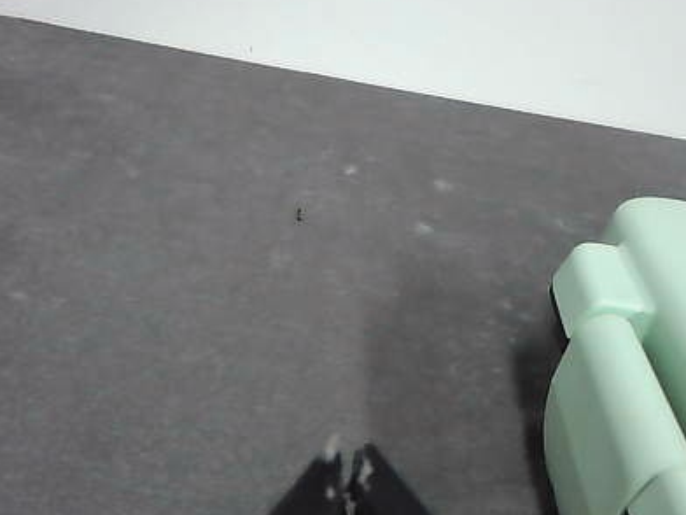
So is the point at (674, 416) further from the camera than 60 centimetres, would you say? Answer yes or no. no
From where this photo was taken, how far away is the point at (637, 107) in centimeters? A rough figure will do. 72 centimetres from the camera.
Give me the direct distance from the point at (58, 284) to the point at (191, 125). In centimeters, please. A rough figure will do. Looks like 22 centimetres.
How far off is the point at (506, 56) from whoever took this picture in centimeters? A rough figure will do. Roughly 70 centimetres from the viewpoint.
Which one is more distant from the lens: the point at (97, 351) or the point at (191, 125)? The point at (191, 125) is further.
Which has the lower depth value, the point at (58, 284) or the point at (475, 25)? The point at (58, 284), by the look of it.
